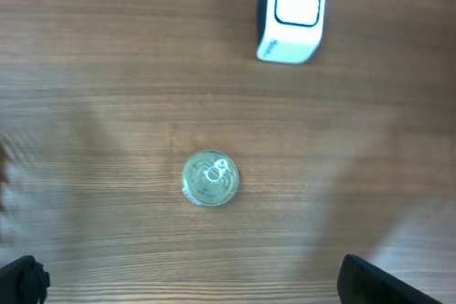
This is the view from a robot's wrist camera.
Is the can leftward or rightward of the gripper?
[1] left [2] right
Answer: 2
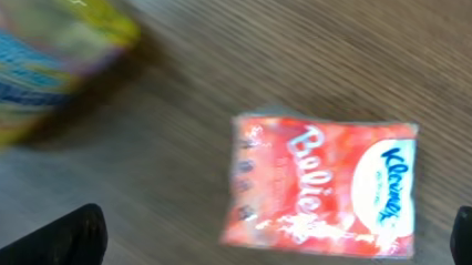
Is the packet @ (322, 171) leftward or rightward of the gripper?
[1] right [2] left
Answer: 1
